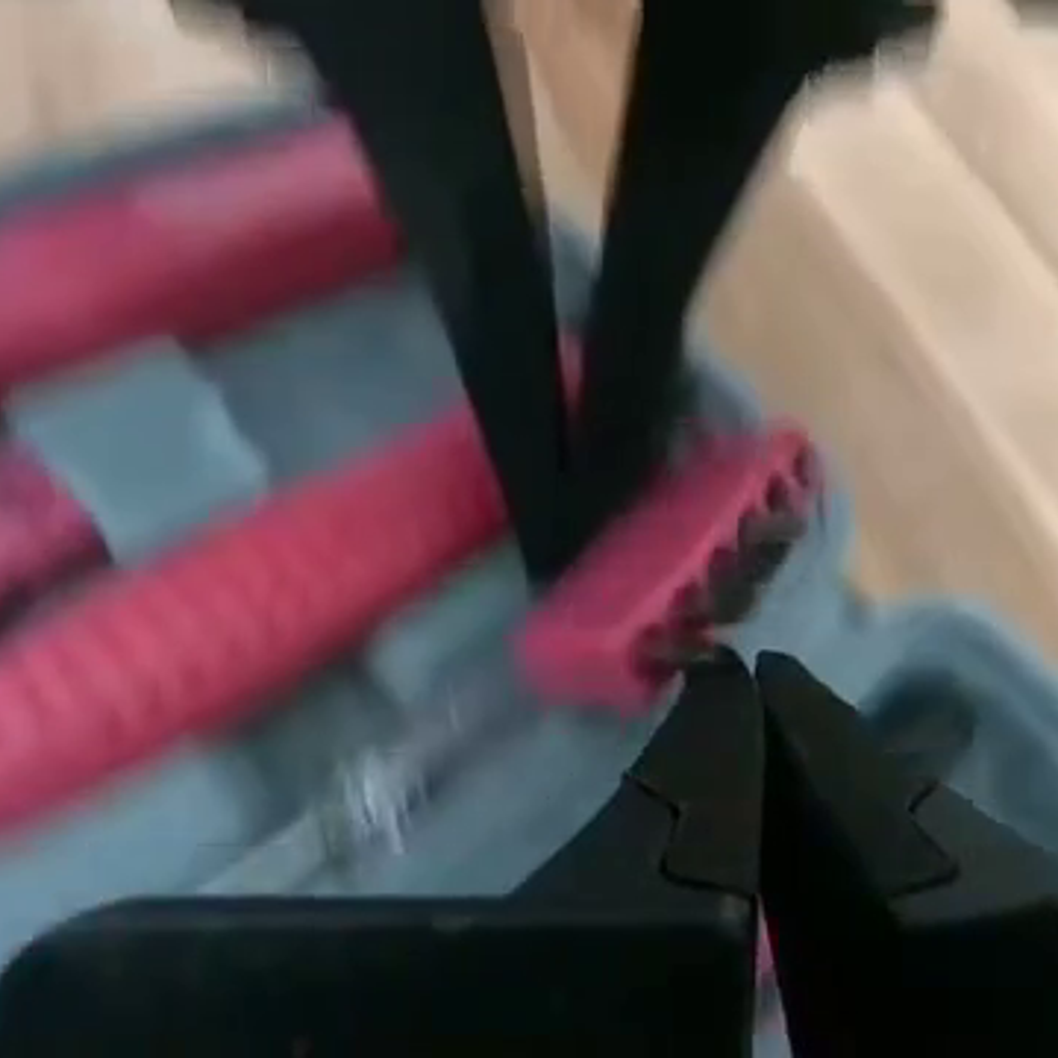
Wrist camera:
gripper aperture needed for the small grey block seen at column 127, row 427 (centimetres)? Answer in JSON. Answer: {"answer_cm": 2.3}
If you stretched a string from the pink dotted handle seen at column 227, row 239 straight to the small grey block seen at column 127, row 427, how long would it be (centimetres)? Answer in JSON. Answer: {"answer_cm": 3.4}
